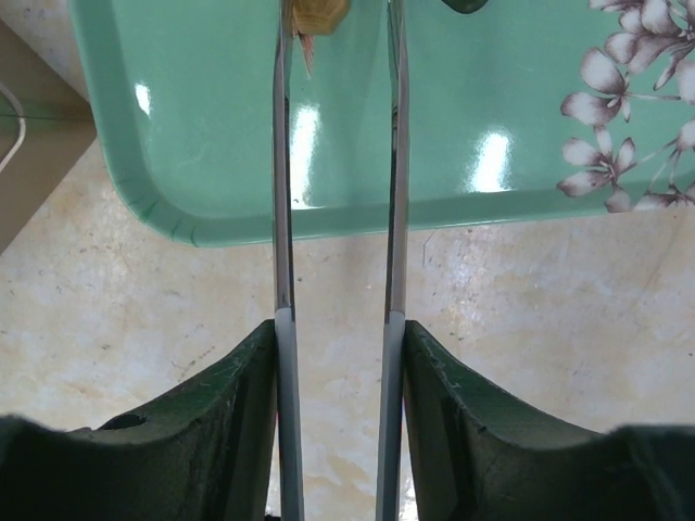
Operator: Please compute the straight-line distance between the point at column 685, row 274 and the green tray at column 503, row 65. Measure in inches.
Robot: They're about 5.6 in apart.
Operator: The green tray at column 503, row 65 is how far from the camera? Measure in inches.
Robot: It's roughly 8.4 in from the lens.
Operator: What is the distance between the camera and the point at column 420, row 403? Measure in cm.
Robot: Approximately 10.1 cm.
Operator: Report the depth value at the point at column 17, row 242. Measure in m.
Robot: That's 0.254 m.
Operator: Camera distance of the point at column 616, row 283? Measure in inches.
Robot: The point at column 616, row 283 sits about 9.4 in away.
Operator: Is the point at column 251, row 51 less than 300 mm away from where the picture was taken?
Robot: Yes.
